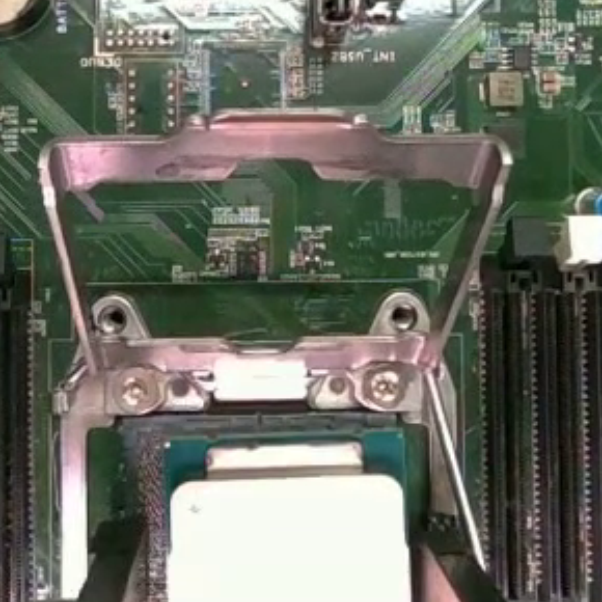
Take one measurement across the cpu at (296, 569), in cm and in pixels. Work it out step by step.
Actual span ≈ 3.8 cm
Endpoints: (167, 569), (409, 569)
Span in pixels = 409 − 167 = 242 px
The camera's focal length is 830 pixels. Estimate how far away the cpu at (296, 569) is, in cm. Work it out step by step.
Distance from the camera = focal length × actual span ÷ span in pixels = 830 × 3.8 ÷ 242 = 13.0 cm
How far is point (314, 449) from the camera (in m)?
0.141
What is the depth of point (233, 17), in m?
0.163
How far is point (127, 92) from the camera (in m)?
0.162
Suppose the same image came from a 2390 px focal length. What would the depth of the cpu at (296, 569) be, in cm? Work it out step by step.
Distance from the camera = focal length × actual span ÷ span in pixels = 2390 × 3.8 ÷ 242 = 37.5 cm
